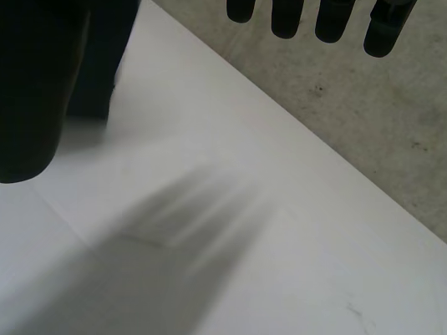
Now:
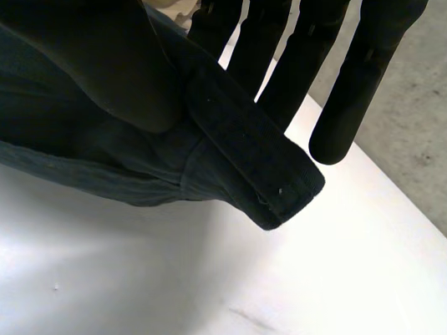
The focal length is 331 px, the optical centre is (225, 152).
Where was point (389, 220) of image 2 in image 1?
[291, 148]
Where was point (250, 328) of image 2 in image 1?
[144, 250]
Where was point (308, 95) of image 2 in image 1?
[207, 45]
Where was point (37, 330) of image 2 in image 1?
out of view
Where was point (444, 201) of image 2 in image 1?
[339, 127]
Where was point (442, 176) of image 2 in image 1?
[334, 104]
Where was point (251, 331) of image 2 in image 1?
[145, 252]
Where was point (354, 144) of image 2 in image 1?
[256, 86]
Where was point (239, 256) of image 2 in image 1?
[129, 188]
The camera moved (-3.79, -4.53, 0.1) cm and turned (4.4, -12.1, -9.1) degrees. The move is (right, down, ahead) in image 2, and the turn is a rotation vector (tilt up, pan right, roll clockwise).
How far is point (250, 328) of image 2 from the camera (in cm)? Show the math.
Same point in image 1: (144, 250)
Lens distortion: small
Corrected for the turn = (144, 250) rotated by (-4.4, 12.1, 9.1) degrees = (198, 266)
Disparity in y = 266 - 328 = -62 px
Pixels from centre = 266 - 152 = 114 px
Depth = (focal length * move down - pixels from centre * move ahead) / disparity = (331 * (-4.53) - 114 * 0.1) / (-62) = (-1499.43 - 11.4) / (-62) = -1510.83 / (-62) = 24.4 cm
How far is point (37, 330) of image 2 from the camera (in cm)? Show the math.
Same point in image 1: out of view, so can't triangulate
Depth by eye: about 16.9 cm
